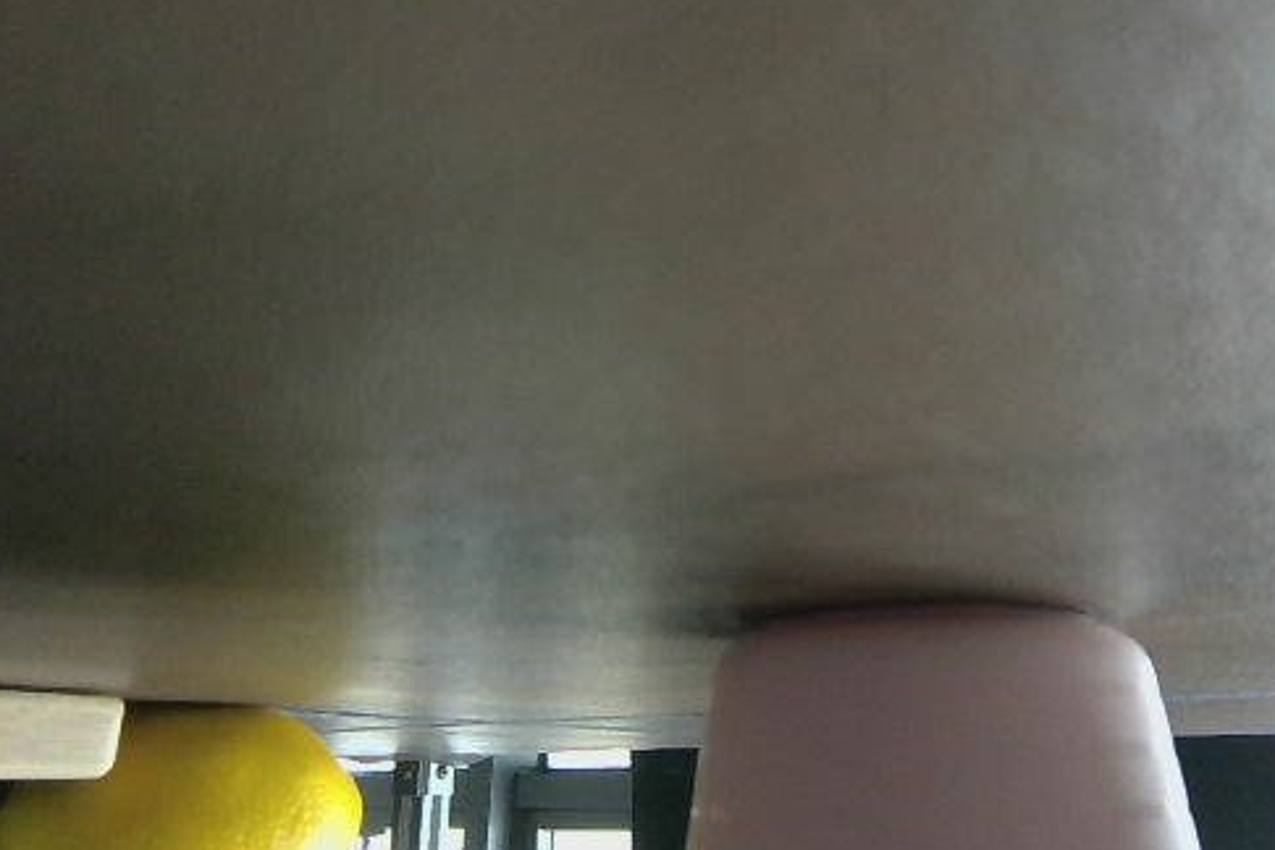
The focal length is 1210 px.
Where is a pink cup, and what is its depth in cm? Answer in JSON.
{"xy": [951, 777], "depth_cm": 11.1}
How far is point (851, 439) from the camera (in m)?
0.075
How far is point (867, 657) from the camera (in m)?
0.125
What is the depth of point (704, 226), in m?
0.046
